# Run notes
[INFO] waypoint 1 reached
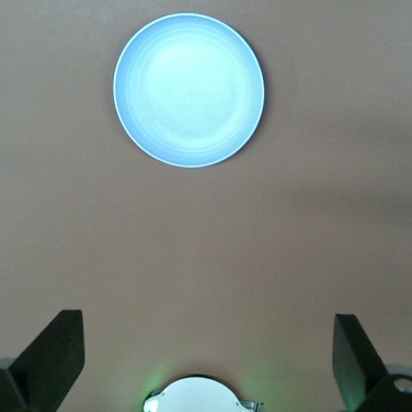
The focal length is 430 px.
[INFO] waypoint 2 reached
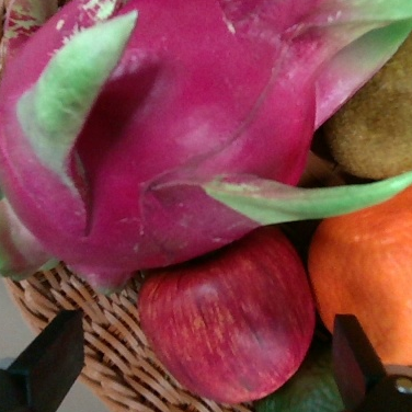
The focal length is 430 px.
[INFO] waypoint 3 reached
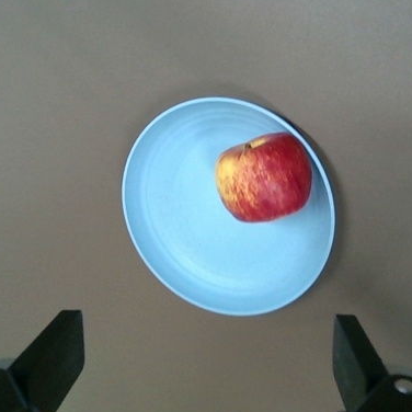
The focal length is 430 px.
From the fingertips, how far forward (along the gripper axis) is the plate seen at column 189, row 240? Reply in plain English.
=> 24.6 centimeters from the fingertips.
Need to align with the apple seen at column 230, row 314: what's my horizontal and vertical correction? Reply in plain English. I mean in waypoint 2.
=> The offset is 0.9 centimeters right and 1.6 centimeters up.
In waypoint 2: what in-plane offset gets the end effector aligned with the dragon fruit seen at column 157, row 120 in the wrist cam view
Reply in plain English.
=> About 0.9 centimeters left and 8.1 centimeters up.
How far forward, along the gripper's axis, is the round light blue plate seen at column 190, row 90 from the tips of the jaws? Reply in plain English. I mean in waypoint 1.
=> The round light blue plate seen at column 190, row 90 is 42.2 centimeters ahead.
